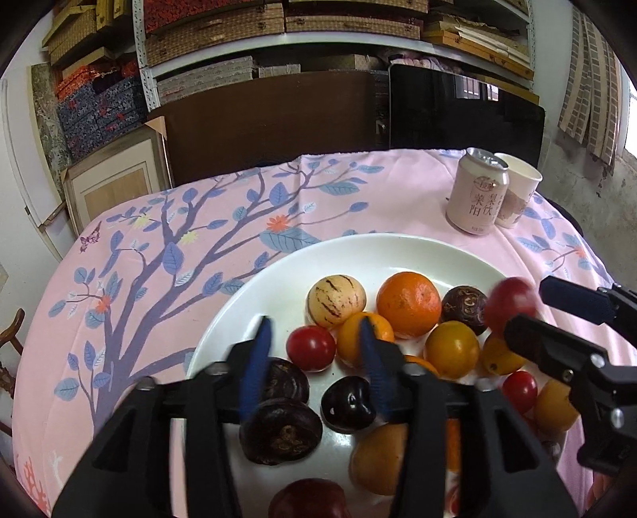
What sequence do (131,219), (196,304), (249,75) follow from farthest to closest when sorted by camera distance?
(249,75) > (131,219) > (196,304)

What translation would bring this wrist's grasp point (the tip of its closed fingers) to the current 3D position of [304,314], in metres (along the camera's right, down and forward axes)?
(-0.007, 0.002, 0.041)

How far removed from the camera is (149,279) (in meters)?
0.22

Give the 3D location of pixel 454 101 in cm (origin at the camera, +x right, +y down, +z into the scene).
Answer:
(55.0, -63.6, 69.1)

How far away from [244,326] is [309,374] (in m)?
0.05

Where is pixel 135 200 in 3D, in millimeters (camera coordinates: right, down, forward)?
(-335, -117, 357)

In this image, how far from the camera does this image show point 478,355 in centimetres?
11.8

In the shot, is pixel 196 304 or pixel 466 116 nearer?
pixel 196 304

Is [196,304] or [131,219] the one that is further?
[131,219]

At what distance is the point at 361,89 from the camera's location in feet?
2.44

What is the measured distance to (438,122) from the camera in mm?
755

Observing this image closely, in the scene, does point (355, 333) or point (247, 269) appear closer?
point (355, 333)

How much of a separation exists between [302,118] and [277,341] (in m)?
0.87

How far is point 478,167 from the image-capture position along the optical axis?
0.649 feet

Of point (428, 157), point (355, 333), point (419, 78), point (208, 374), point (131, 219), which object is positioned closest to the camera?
point (208, 374)

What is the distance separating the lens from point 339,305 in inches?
5.69

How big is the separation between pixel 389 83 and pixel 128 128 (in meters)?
1.08

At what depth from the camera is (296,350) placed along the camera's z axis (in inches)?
5.29

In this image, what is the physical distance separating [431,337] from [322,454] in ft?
0.31

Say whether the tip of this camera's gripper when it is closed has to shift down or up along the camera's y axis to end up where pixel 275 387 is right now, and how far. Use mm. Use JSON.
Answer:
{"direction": "down", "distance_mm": 33}

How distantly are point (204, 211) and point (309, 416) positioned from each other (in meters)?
0.28

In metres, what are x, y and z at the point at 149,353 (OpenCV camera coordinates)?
(-0.137, 0.075, 0.160)

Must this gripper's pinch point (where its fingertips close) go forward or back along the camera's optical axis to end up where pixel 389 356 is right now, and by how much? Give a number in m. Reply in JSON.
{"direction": "back", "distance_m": 0.042}

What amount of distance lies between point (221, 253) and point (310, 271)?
10.9 cm

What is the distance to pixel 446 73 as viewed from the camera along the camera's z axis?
2.026 ft

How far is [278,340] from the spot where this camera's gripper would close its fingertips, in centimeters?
4.1

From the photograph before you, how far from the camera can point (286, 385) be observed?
0.12 m
